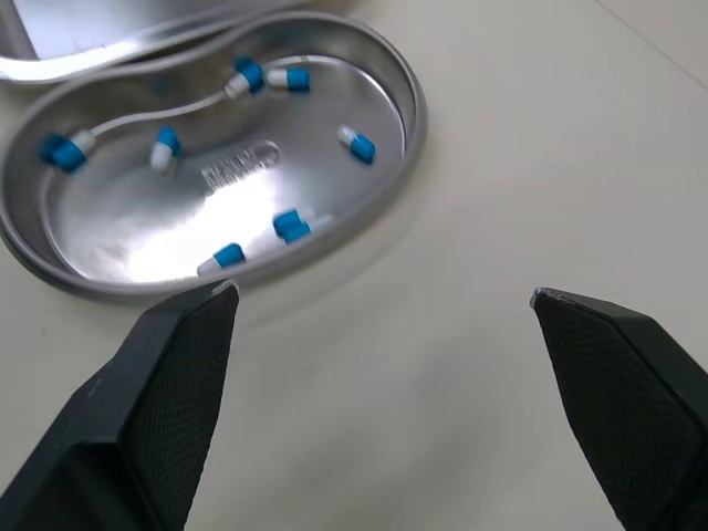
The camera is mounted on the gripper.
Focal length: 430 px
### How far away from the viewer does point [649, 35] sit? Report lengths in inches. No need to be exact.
Roughly 10 in from the viewpoint.

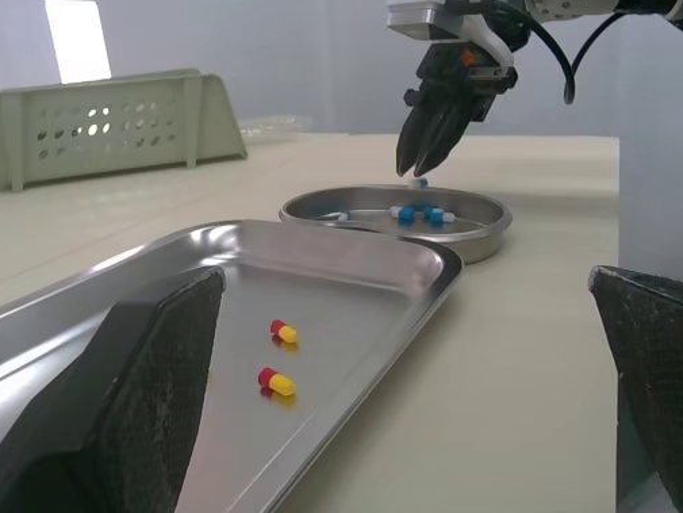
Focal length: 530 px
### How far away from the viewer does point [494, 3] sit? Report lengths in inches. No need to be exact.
Roughly 14 in from the viewpoint.

